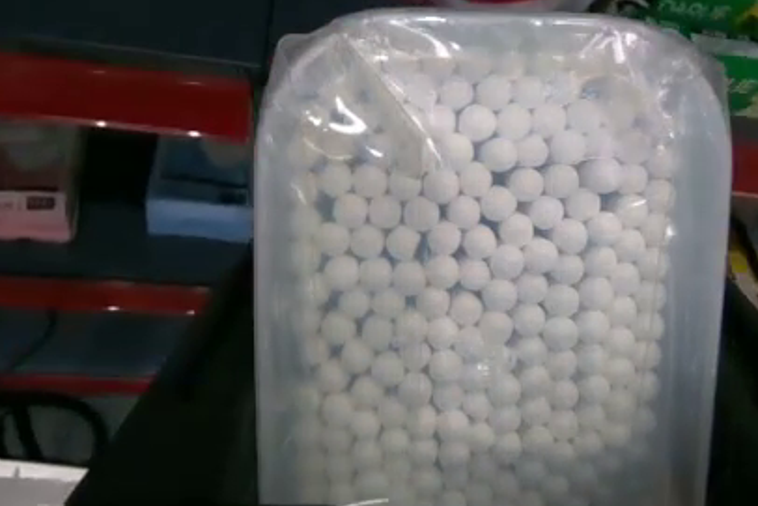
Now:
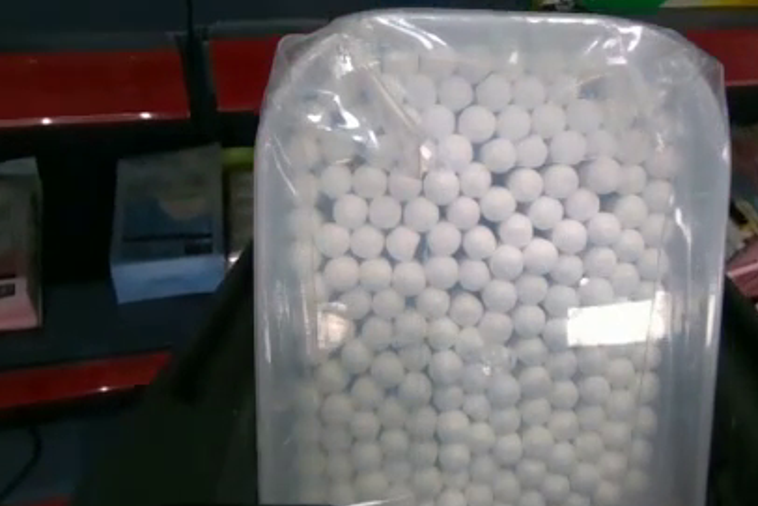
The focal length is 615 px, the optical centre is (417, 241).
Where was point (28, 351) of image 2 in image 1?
[59, 262]
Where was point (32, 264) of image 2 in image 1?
[73, 181]
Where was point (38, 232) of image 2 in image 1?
[83, 146]
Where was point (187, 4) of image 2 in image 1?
[266, 33]
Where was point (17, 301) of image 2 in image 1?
[55, 215]
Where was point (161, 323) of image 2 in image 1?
[184, 260]
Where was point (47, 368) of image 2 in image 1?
[73, 280]
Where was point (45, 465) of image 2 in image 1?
[56, 342]
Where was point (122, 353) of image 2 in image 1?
[144, 281]
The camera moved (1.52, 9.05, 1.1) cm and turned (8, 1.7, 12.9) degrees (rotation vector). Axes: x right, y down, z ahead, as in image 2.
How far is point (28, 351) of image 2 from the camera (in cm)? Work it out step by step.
In image 1: (59, 262)
Lens distortion: small
With the camera's turn undone = (59, 262) rotated by (-8, -1.7, -12.9) degrees = (49, 435)
Shift in y = 435 - 351 = 84 px
Pixels from centre = 435 - 241 = 194 px
Depth = (focal length * move down - pixels from centre * move ahead) / shift = (615 * 9.05 - 194 * 1.1) / 84 = (5565.75 - 213.4) / 84 = 5352.35 / 84 = 63.7 cm
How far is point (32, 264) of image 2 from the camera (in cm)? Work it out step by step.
In image 1: (73, 181)
Lens distortion: small
With the camera's turn undone = (73, 181) rotated by (-8, -1.7, -12.9) degrees = (52, 348)
Shift in y = 348 - 264 = 84 px
Pixels from centre = 348 - 241 = 107 px
Depth = (focal length * move down - pixels from centre * move ahead) / shift = (615 * 9.05 - 107 * 1.1) / 84 = (5565.75 - 117.7) / 84 = 5448.05 / 84 = 64.9 cm
